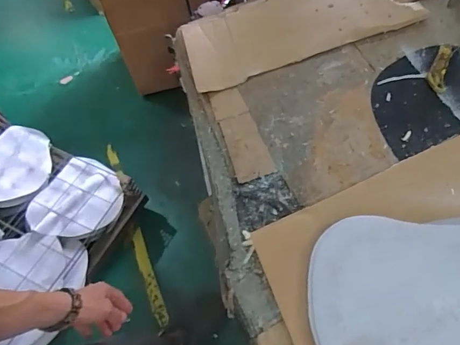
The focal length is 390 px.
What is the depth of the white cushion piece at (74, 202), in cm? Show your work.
Opposite edges: (28, 204), (123, 203)
Physical size ≈ 33.3 cm
Size in the image = √((123 − 28)² + (204 − 203)²) = 95 px
Depth = focal length × physical size / size in the image = 390 × 33.3 / 95 = 136.7 cm
